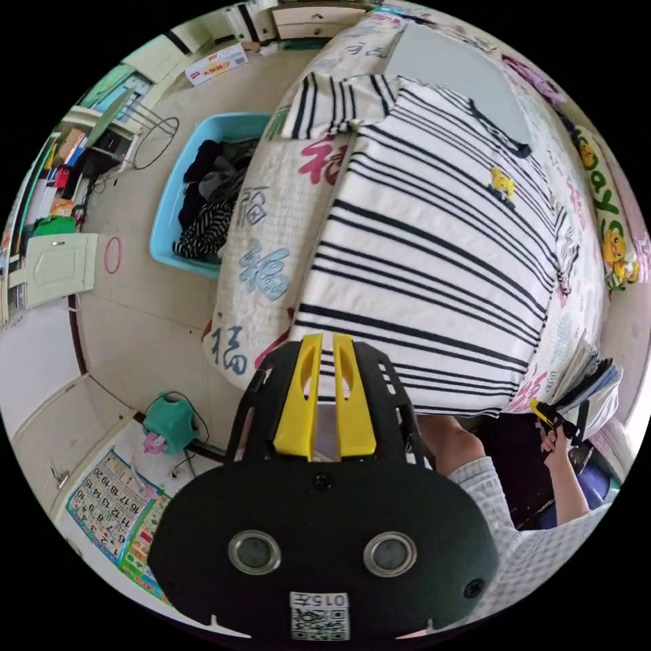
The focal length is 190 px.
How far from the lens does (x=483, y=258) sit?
218 millimetres

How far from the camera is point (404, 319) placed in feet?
0.784

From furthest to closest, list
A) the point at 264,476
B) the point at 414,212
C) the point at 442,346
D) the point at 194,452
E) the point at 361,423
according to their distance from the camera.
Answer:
the point at 194,452 → the point at 442,346 → the point at 414,212 → the point at 361,423 → the point at 264,476

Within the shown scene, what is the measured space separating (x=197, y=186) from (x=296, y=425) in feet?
2.201

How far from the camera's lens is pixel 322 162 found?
0.197m

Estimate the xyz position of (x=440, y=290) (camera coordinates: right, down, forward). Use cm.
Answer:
(15.3, -5.6, 23.0)

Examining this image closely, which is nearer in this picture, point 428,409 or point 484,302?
point 484,302

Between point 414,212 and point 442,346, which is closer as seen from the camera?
point 414,212

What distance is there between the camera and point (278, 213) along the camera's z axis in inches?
8.43

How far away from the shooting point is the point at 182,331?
0.713 meters

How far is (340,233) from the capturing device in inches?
8.17

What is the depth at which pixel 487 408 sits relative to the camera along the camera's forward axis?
31.3 centimetres

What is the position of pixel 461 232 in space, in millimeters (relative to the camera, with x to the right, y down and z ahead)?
(189, -140, 209)

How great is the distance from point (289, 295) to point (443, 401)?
0.305 metres

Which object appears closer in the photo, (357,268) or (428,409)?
(357,268)

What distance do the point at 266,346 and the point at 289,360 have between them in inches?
6.57

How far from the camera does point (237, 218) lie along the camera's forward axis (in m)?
0.228

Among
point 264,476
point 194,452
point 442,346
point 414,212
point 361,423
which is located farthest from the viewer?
point 194,452

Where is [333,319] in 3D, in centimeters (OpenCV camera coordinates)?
(0.7, -1.6, 23.3)

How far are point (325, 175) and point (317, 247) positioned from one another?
0.109m

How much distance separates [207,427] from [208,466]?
233mm

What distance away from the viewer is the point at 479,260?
219 mm

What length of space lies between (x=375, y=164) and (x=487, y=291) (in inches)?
9.75
